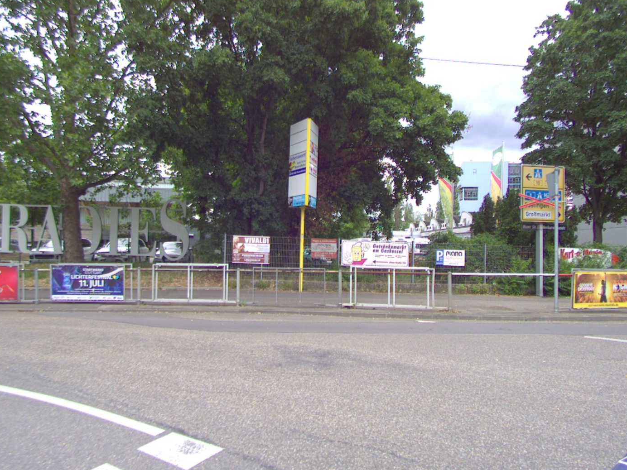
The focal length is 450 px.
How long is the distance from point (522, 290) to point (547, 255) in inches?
66.3

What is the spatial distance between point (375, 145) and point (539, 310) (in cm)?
752

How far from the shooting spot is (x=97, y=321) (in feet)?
28.3

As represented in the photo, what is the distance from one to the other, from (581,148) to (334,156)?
8.91 metres

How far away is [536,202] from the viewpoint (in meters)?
15.0

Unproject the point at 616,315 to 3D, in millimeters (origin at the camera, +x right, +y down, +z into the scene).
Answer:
(6894, 1774, 10973)

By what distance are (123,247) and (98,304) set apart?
11.7 metres

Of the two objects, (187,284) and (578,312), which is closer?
(578,312)

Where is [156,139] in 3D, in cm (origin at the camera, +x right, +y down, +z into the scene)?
(-498, -294, 1393)

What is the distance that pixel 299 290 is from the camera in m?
13.8

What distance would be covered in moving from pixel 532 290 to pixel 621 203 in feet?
23.6

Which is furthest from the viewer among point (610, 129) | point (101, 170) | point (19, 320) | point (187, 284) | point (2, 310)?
point (101, 170)

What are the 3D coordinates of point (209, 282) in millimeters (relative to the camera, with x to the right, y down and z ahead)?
(-3373, 1482, 14211)

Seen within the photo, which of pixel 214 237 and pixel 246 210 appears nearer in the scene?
pixel 246 210

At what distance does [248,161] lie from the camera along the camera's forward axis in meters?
15.6

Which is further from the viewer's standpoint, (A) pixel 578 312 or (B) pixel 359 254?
(B) pixel 359 254

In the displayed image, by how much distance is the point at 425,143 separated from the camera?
15.3 metres

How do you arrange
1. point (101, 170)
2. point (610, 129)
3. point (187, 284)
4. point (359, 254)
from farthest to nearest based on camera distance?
point (101, 170)
point (610, 129)
point (359, 254)
point (187, 284)

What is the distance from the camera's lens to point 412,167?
17829mm

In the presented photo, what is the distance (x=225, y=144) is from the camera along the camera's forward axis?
1495 cm

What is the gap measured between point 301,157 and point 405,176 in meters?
8.18

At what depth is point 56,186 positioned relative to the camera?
1637 cm

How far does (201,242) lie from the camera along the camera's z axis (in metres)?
17.3
